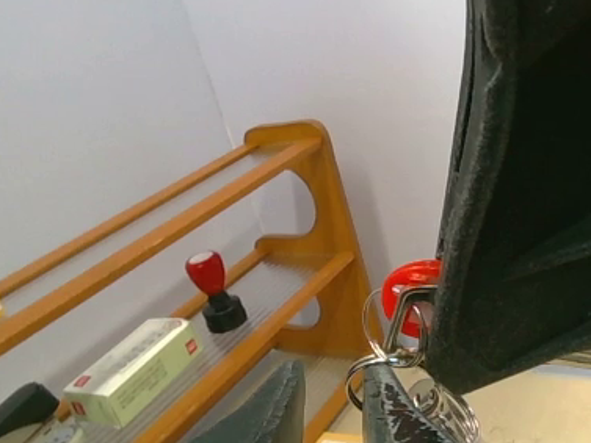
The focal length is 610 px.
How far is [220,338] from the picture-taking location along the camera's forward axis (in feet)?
1.976

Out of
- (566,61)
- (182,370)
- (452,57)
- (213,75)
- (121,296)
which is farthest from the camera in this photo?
(213,75)

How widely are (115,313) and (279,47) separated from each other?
34.3cm

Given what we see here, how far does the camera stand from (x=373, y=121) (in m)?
0.681

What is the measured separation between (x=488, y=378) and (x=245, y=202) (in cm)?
68.3

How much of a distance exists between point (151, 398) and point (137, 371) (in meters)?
0.028

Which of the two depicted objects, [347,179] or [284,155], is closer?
[284,155]

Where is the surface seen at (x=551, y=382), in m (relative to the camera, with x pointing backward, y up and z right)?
(-0.611, -0.171, 0.271)

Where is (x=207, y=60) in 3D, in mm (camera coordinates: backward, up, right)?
(-782, 196, -105)

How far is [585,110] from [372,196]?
0.647m

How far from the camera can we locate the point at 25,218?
0.609m

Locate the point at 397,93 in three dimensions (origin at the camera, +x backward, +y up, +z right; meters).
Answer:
(-0.649, 0.135, 0.109)

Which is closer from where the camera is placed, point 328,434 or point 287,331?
point 328,434

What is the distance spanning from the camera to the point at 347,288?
27.95 inches

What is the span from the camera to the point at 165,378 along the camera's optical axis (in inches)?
21.36

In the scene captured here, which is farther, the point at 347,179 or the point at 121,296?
the point at 347,179

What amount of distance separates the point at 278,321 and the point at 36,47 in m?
0.348

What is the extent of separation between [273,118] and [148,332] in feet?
1.034

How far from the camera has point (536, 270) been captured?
101 mm

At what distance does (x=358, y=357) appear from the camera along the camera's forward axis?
75.4cm

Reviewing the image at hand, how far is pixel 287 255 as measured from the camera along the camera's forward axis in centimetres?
74.0

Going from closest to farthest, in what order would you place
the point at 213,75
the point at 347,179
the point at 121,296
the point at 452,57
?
the point at 452,57 < the point at 121,296 < the point at 347,179 < the point at 213,75

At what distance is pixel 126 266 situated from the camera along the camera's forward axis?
453 millimetres
